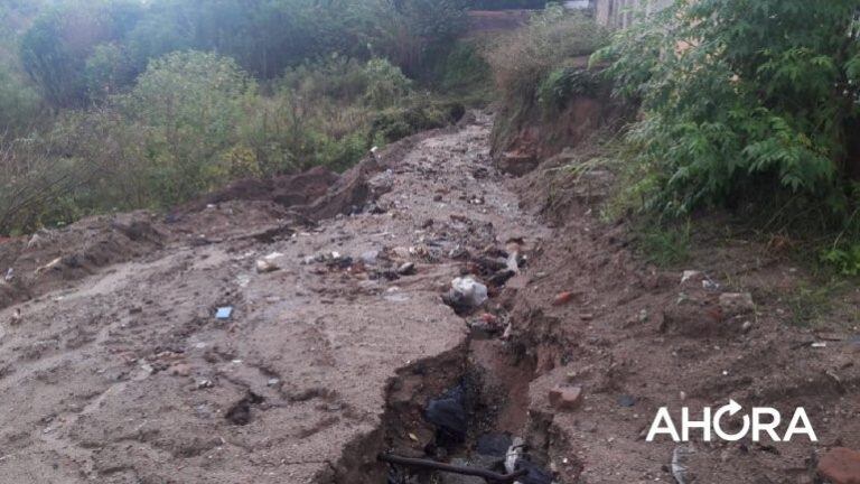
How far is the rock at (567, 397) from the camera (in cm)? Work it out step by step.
Endpoints: (548, 397), (582, 397)
Physical span ≈ 17.2 cm
Span in pixels = 582 − 548 = 34 px
Focal length ≈ 770 px
Depth = focal length × physical span / span in pixels = 770 × 17.2 / 34 = 389.5 cm
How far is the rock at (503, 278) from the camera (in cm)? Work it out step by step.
Endpoints: (488, 286), (513, 271)
Physical span ≈ 24.5 cm
Span in pixels = √((513 − 488)² + (286 − 271)²) = 29 px
Depth = focal length × physical span / span in pixels = 770 × 24.5 / 29 = 650.5 cm
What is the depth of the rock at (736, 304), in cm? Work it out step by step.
Endpoints: (718, 303), (754, 303)
Physical span ≈ 19.4 cm
Span in pixels = 754 − 718 = 36 px
Depth = focal length × physical span / span in pixels = 770 × 19.4 / 36 = 414.9 cm
